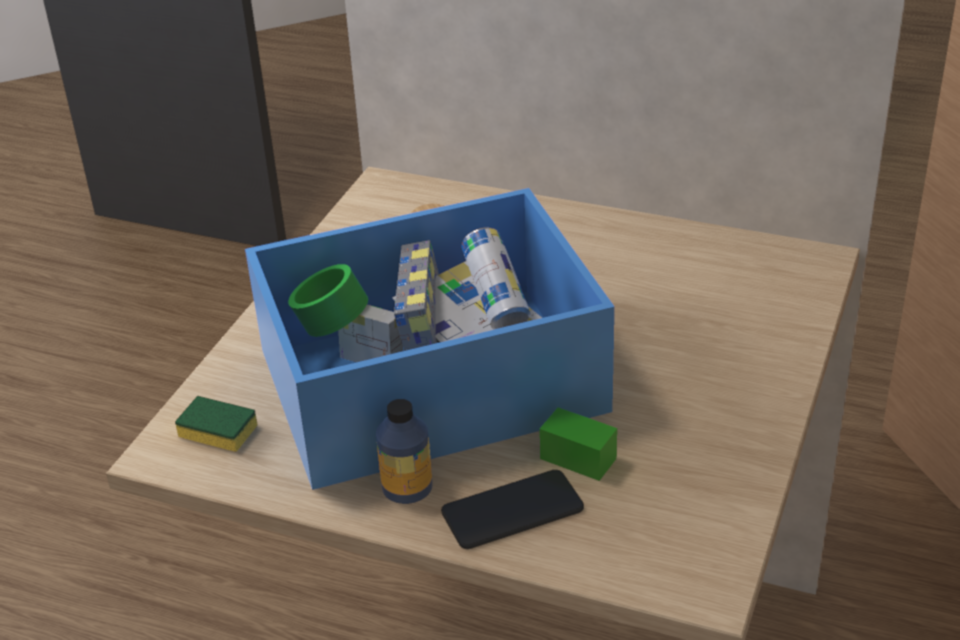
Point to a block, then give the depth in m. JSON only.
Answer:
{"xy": [578, 443], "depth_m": 1.709}

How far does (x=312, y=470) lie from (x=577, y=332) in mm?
365

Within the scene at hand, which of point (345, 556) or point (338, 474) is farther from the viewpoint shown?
point (345, 556)

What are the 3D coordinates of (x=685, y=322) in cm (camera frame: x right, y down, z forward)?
(28.8, 0.4, 197.6)

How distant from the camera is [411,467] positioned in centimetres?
167.5

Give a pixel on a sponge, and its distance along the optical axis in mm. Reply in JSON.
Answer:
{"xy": [216, 423], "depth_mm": 1801}

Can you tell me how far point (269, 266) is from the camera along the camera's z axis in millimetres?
1877

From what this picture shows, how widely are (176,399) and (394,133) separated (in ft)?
2.096

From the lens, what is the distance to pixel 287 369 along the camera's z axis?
5.541 feet

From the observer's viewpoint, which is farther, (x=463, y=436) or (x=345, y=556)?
(x=345, y=556)

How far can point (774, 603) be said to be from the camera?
8.326 feet

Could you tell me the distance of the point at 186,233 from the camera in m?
3.603

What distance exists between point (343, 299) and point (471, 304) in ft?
0.550

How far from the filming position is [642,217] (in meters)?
2.197

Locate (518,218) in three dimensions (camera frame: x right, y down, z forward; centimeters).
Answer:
(5.4, -14.2, 196.7)

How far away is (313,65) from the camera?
4.339 m

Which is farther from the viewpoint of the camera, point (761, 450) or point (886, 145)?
point (886, 145)

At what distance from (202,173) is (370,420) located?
1.906m

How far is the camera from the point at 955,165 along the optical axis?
2.445 m
